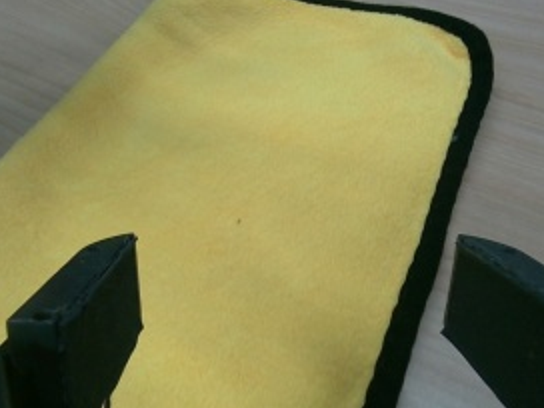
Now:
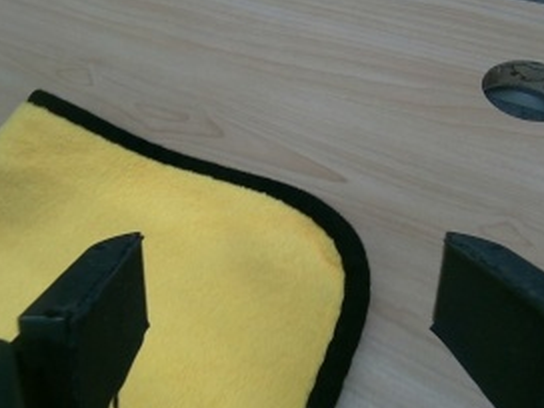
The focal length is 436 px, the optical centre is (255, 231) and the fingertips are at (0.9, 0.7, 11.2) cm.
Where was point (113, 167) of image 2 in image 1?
[265, 6]
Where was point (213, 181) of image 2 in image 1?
[351, 11]
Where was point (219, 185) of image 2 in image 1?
[356, 13]
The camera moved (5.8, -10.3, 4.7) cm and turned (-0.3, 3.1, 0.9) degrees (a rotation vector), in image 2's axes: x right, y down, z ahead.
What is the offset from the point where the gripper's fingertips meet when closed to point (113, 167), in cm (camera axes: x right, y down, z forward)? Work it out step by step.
In image 1: (265, 6)
Lens distortion: small
Without the rotation = (265, 6) rotated by (0.3, -3.1, -0.9) degrees = (238, 3)
Shift in y = 3 − 167 = -164 px
Pixels from centre = 3 − 231 = -228 px
Depth = (focal length × move down − pixels from centre × move ahead) ÷ shift = (436 × (-10.3) − (-228) × 4.7) ÷ (-164) = (-4490.8 − (-1071.6)) ÷ (-164) = -3419.2 ÷ (-164) = 20.8 cm
Right of the camera = (x − centre x) × depth ÷ focal length = (113 − 255) × 20.8 ÷ 436 = -6.8 cm
Down from the camera = (y − centre y) × depth ÷ focal length = (167 − 231) × 20.8 ÷ 436 = -3.1 cm
Offset = (right, down, depth) − fingertips = (-6.8, -3.1, 20.8) − (0.9, 0.7, 11.2) = (-7.7, -3.8, 9.6) cm
Between the fingers? no
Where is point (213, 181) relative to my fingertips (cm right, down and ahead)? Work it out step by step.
In image 1: (351, 11)
Lens distortion: small
Without the rotation = (351, 11) rotated by (0.3, -3.1, -0.9) degrees = (323, 9)
Shift in y = 9 − 181 = -172 px
Pixels from centre = 9 − 231 = -222 px
Depth = (focal length × move down − pixels from centre × move ahead) ÷ shift = (436 × (-10.3) − (-222) × 4.7) ÷ (-172) = (-4490.8 − (-1043.4)) ÷ (-172) = -3447.4 ÷ (-172) = 20.0 cm
Right of the camera = (x − centre x) × depth ÷ focal length = (213 − 255) × 20.0 ÷ 436 = -1.9 cm
Down from the camera = (y − centre y) × depth ÷ focal length = (181 − 231) × 20.0 ÷ 436 = -2.3 cm
Offset = (right, down, depth) − fingertips = (-1.9, -2.3, 20.0) − (0.9, 0.7, 11.2) = (-2.8, -3.0, 8.8) cm
Between the fingers? no
